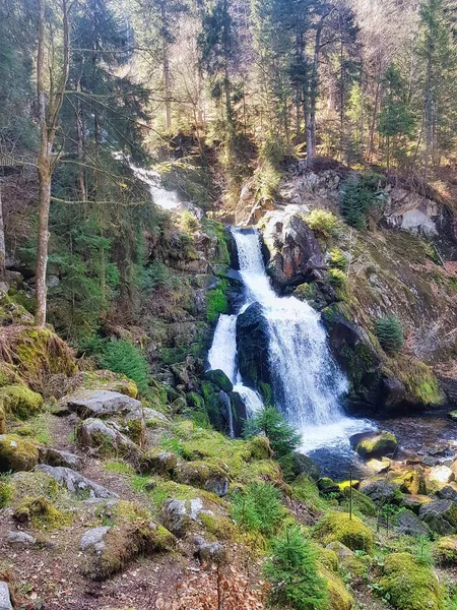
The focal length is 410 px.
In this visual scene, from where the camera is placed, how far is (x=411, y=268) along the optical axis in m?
24.5

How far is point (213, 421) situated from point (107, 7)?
14.0 m

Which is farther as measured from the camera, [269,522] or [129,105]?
[129,105]

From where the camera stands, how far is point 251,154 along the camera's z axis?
29.6m

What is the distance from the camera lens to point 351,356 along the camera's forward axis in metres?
18.4

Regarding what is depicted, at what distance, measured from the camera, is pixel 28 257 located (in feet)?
39.0

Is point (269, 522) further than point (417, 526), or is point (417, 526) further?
point (417, 526)

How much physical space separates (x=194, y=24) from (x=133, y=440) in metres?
37.0

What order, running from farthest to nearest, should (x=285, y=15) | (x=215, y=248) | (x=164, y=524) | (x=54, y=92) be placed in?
1. (x=285, y=15)
2. (x=215, y=248)
3. (x=54, y=92)
4. (x=164, y=524)

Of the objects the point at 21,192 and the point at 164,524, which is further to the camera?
the point at 21,192

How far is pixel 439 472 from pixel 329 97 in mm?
29480

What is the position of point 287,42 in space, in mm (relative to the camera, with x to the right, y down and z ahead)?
(4010, -17719, 27672)

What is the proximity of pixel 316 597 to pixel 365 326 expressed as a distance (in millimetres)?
17174

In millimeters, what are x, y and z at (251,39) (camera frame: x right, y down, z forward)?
(2161, -25121, 38781)

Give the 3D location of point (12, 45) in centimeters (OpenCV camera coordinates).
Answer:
(-614, -738, 1166)

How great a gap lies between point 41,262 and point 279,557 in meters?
7.27

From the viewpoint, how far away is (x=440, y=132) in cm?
3034

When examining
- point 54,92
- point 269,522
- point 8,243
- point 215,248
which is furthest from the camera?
point 215,248

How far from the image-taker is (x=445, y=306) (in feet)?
77.1

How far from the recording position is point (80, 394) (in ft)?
24.5

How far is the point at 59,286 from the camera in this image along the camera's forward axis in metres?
11.6

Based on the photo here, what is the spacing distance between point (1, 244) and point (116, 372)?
454cm

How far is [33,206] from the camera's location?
13398 mm
